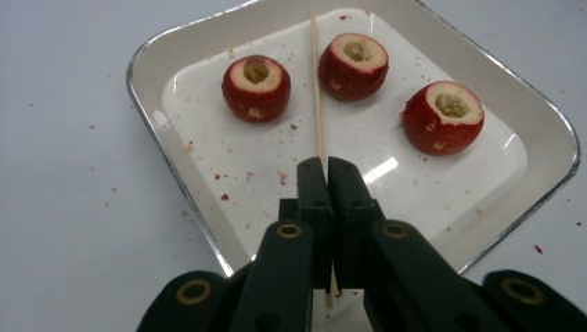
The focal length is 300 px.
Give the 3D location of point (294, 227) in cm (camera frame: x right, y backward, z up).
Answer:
(0.0, -7.0, -1.4)

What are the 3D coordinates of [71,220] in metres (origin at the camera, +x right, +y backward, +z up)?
(-0.084, -0.112, -0.021)

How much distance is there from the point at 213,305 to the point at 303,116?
0.325 feet

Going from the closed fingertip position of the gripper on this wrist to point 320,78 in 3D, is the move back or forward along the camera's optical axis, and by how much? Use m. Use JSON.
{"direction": "forward", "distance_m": 0.025}

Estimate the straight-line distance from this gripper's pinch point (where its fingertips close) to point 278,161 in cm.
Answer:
2.2

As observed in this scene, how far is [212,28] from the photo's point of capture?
14.6cm

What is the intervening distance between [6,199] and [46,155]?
0.84 inches

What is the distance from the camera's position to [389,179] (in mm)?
125

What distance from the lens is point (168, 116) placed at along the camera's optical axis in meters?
0.134

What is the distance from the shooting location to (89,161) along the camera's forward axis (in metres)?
0.125

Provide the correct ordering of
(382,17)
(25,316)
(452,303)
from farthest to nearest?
(382,17), (25,316), (452,303)

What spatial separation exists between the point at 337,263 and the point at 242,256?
40mm

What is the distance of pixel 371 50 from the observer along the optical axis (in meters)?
0.136

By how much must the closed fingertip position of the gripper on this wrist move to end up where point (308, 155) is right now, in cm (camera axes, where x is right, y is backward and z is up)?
(-0.4, -1.5, 1.2)

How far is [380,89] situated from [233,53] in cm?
7.7

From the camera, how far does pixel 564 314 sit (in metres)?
0.050

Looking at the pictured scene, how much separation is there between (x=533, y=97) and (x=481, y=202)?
5.6cm

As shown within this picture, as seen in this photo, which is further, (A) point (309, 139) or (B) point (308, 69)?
(B) point (308, 69)

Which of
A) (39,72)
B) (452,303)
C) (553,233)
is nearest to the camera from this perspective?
(452,303)

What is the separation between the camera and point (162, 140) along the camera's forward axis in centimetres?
12.0

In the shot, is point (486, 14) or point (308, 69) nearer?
point (308, 69)

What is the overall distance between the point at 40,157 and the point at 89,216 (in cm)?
3.8

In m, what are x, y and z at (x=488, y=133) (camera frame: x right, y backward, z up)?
(0.091, -0.141, 0.015)

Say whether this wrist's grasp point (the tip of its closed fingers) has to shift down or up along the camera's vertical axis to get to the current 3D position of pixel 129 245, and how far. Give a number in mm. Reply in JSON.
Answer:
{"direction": "down", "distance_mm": 22}

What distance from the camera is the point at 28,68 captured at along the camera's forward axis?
14.7 centimetres

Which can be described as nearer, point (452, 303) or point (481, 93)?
point (452, 303)

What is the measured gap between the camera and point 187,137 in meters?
0.129
